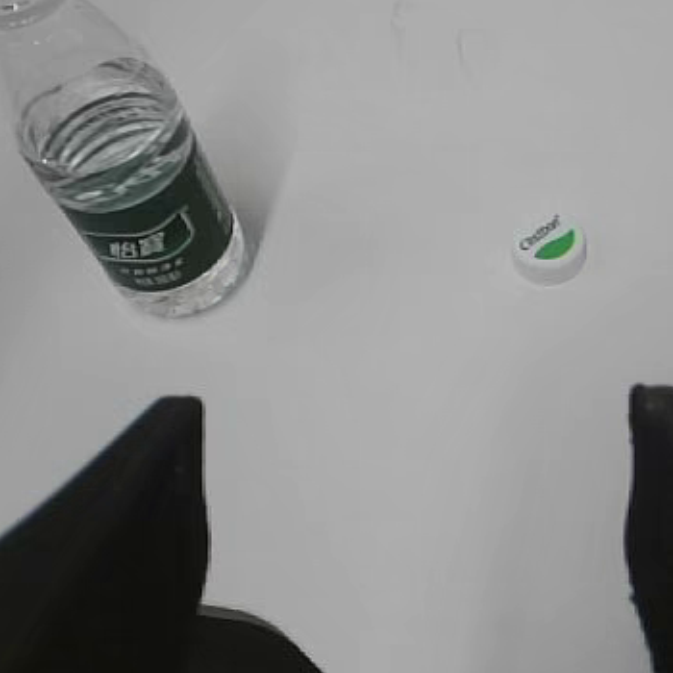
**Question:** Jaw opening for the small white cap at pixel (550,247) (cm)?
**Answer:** 2.9 cm.

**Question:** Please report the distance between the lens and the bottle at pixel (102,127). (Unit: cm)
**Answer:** 32.4 cm.

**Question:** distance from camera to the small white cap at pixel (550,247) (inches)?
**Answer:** 15.3 in.

